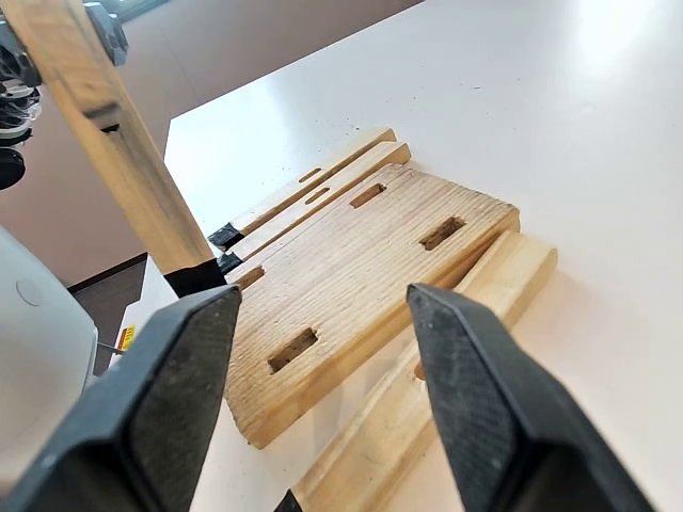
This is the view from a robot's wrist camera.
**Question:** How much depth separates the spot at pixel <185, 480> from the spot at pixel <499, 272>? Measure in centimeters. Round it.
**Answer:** 12

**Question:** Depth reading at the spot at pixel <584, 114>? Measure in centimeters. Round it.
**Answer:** 30

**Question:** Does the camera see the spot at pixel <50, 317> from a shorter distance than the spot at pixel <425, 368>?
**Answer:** Nope.

